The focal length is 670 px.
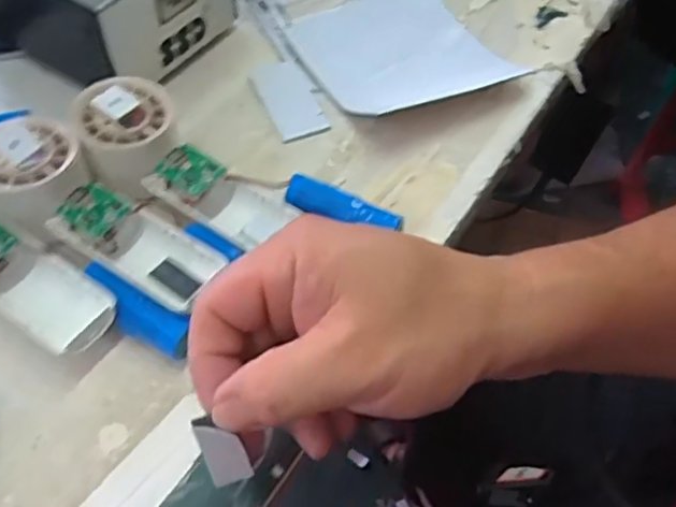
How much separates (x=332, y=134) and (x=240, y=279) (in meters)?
0.232

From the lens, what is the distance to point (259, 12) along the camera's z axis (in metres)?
0.531

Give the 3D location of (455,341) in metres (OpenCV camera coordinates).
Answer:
(0.040, 0.030, 0.230)

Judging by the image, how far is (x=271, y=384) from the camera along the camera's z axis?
0.225 metres

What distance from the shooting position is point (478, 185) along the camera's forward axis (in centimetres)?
42.8

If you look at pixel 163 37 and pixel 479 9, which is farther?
pixel 479 9

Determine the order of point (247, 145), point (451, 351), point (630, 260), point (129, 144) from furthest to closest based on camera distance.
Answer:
point (247, 145) → point (129, 144) → point (630, 260) → point (451, 351)

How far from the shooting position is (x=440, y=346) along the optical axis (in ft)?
0.747

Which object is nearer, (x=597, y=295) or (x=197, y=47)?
(x=597, y=295)

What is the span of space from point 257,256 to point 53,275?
0.538 ft

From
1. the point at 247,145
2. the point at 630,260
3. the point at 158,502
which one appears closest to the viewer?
the point at 630,260

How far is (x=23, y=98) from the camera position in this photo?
482 mm

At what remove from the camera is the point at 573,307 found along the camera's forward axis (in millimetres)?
248

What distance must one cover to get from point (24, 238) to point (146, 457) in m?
0.140

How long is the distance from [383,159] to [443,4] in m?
0.168

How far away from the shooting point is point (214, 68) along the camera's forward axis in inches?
19.59

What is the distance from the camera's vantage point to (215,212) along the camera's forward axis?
0.392 m

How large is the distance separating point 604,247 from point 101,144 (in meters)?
0.274

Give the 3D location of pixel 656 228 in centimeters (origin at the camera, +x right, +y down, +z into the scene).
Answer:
(13.5, -1.1, 28.0)

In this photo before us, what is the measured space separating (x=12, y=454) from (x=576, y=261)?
269 mm

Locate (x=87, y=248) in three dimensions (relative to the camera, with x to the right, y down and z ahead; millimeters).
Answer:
(-135, -3, 365)

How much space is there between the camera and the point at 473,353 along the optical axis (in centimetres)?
23.3
